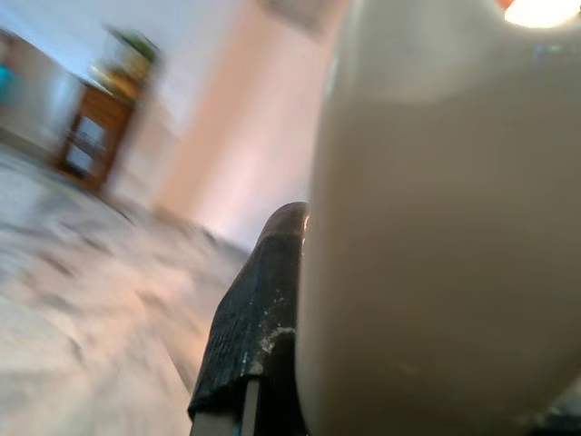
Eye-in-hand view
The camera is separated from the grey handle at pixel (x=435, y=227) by 2.1 inches.
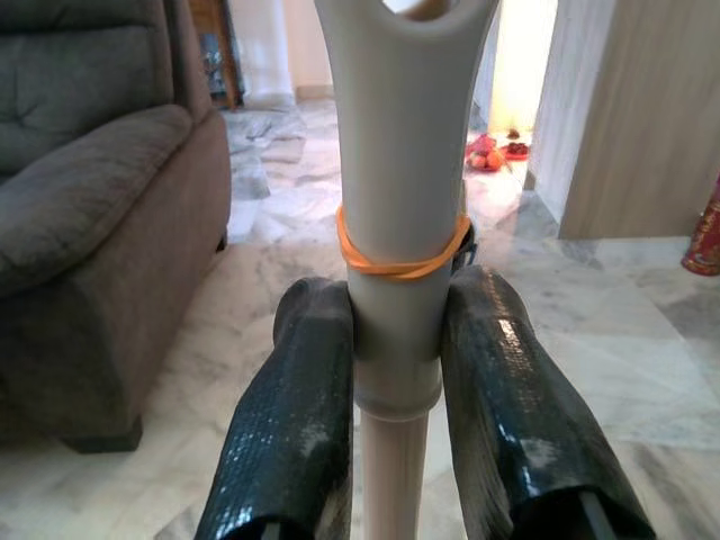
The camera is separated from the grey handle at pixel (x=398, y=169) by 2.7 inches.
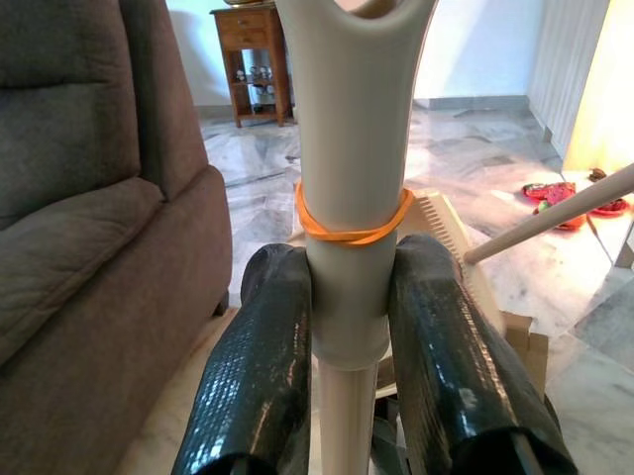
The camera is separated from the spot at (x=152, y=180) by 33.4 inches.
